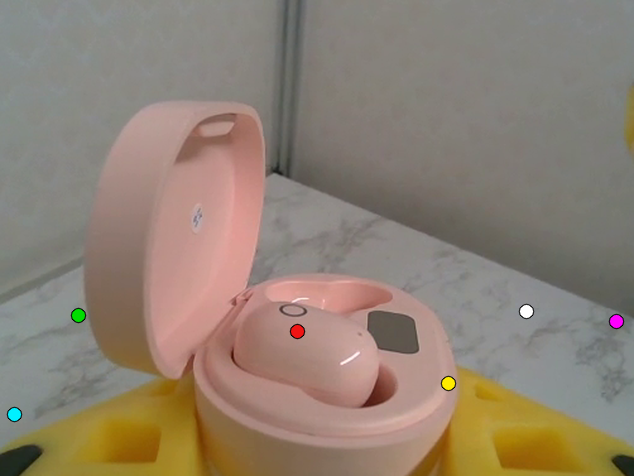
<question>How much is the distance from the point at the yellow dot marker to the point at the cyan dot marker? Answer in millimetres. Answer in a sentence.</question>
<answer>That's roughly 493mm.</answer>
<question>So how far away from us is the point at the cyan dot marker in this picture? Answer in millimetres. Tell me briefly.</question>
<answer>Around 441mm.</answer>
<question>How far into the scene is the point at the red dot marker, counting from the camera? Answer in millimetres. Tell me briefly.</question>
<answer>Approximately 66mm.</answer>
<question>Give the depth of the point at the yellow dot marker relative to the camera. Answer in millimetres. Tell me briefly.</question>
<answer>Looks like 69mm.</answer>
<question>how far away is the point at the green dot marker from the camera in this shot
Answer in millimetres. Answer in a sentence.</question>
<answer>Its depth is about 557mm.</answer>
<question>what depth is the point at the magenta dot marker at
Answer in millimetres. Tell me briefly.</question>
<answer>About 643mm.</answer>
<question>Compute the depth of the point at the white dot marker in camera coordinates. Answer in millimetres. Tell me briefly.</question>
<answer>About 643mm from the camera.</answer>
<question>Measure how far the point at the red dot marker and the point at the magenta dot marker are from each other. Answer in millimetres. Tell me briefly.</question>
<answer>~708mm</answer>
